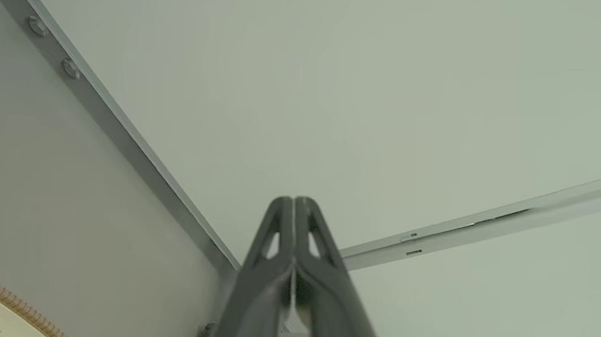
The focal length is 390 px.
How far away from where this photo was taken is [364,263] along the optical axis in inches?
34.70

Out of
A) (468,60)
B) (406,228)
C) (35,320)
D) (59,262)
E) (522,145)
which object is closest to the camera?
(35,320)

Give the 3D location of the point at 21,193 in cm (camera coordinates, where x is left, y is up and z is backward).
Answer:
(39.0, -3.5, -52.2)

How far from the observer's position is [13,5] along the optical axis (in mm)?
604

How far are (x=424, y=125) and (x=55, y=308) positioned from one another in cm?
63.5

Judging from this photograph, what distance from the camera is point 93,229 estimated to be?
2.028ft

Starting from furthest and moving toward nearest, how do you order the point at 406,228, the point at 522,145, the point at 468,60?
1. the point at 406,228
2. the point at 522,145
3. the point at 468,60

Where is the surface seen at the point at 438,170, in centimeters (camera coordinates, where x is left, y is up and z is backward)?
(-25.4, -0.4, -73.7)

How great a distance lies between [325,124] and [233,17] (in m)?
0.227

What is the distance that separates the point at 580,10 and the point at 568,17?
16 millimetres

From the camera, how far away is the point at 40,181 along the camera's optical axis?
55.7 cm

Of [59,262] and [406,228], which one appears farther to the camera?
[406,228]

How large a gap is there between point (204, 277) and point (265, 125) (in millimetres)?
401

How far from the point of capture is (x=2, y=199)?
19.39 inches

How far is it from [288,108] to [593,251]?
71.9cm

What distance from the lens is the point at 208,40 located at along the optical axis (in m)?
0.605

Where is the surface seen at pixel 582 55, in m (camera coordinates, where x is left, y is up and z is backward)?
(-0.424, 0.171, -0.606)

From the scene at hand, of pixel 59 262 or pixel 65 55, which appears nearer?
pixel 59 262

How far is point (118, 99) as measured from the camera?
0.667 metres

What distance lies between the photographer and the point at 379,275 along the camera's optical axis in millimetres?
899

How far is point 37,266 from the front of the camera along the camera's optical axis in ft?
1.657

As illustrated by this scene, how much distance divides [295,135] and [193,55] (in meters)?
0.216
